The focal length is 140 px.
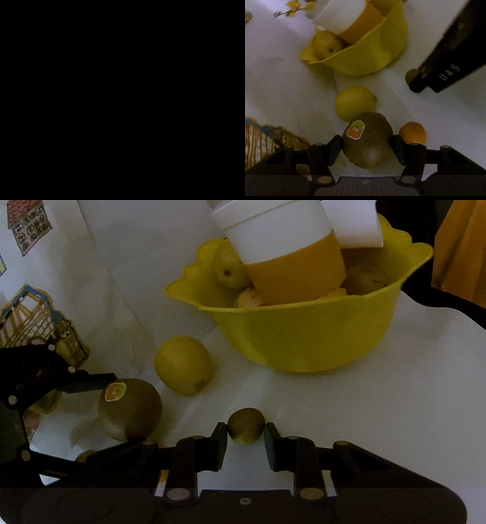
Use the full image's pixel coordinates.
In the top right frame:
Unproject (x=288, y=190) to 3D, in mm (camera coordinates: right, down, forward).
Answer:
(-33, 39, 45)

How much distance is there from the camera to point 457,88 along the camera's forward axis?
164 millimetres

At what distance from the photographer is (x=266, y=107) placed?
0.402ft

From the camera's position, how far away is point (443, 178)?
5.2cm

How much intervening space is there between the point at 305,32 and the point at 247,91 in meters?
0.235

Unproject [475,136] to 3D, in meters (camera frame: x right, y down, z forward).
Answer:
(0.129, 0.044, 0.127)

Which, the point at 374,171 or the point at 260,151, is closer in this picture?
the point at 260,151

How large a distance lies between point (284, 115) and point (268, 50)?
11.4 centimetres

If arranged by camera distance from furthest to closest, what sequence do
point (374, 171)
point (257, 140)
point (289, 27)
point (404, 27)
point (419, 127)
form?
point (289, 27) → point (404, 27) → point (374, 171) → point (419, 127) → point (257, 140)

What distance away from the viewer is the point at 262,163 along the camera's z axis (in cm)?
6.1

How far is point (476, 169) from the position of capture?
0.053 meters

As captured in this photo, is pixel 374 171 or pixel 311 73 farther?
pixel 311 73

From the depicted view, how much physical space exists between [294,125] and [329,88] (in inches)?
5.44

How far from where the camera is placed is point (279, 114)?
0.134 metres

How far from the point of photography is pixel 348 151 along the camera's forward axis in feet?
0.456

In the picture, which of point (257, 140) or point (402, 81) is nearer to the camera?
point (257, 140)

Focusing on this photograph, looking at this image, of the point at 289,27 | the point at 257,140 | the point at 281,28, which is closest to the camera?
the point at 257,140

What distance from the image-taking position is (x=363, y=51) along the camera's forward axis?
182 mm

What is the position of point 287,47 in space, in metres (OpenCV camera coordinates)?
(-0.142, -0.092, 0.218)

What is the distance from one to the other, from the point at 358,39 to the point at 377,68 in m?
0.060

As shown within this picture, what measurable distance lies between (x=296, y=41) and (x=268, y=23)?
0.249 feet

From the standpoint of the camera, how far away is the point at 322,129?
0.185 m

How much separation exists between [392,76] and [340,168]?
0.543ft
